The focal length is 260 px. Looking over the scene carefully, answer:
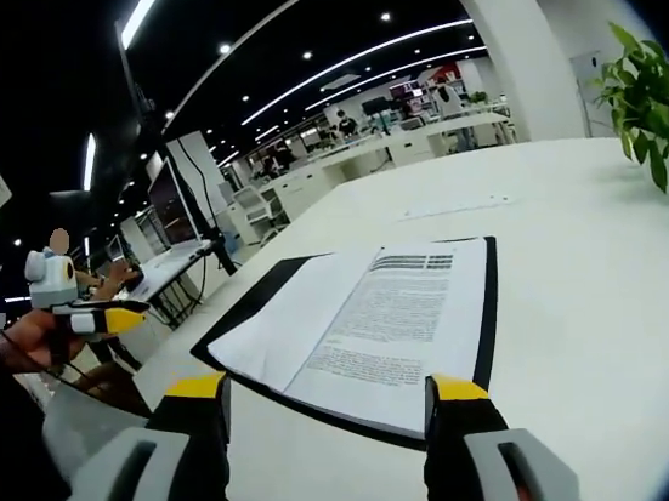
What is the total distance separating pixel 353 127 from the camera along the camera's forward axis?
17.523 feet

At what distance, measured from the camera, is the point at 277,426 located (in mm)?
215

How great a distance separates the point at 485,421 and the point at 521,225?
37.2 centimetres

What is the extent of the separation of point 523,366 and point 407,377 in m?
0.112

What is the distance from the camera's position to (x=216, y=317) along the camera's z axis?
507 mm

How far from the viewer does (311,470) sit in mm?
159

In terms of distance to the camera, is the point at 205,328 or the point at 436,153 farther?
the point at 436,153

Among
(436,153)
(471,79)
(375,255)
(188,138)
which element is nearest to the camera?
(375,255)

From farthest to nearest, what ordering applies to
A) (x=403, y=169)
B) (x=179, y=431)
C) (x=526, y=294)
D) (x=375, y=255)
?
1. (x=403, y=169)
2. (x=375, y=255)
3. (x=526, y=294)
4. (x=179, y=431)

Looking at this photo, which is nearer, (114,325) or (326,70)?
(114,325)

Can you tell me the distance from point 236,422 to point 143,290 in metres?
0.513

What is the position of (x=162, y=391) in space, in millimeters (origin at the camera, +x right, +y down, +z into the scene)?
(-309, 248, 332)

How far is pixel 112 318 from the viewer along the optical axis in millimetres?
222

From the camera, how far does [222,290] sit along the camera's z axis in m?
0.637

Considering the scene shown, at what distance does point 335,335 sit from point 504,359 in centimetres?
19.7

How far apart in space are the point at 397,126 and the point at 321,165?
4.360 ft

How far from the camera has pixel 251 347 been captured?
0.346 m

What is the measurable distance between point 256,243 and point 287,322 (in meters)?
3.437

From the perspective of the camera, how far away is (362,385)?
0.717ft

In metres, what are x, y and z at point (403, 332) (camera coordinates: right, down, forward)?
(0.075, 0.088, 0.259)

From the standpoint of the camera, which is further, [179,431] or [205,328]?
[205,328]

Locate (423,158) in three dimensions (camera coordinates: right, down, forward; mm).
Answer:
(824, -865, 2186)

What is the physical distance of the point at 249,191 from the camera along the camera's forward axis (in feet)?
10.769
